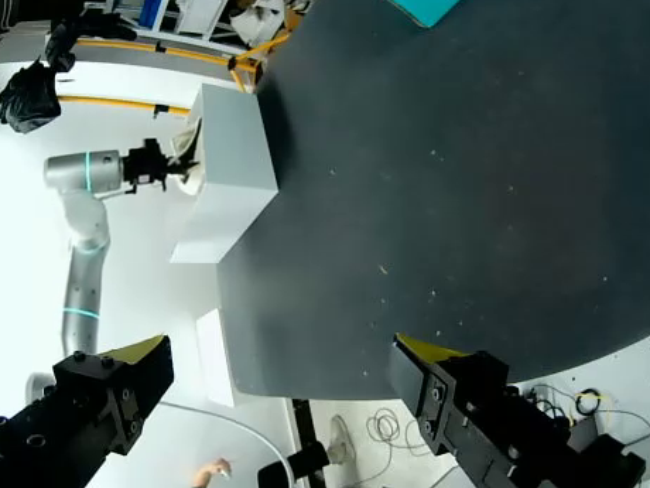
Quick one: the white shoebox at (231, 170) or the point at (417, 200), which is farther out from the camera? the white shoebox at (231, 170)
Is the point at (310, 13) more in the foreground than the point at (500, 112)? no
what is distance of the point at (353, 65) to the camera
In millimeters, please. 384 mm
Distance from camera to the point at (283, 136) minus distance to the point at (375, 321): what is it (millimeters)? 183 mm
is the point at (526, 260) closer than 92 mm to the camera no
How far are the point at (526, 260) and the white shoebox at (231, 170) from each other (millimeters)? 468 mm
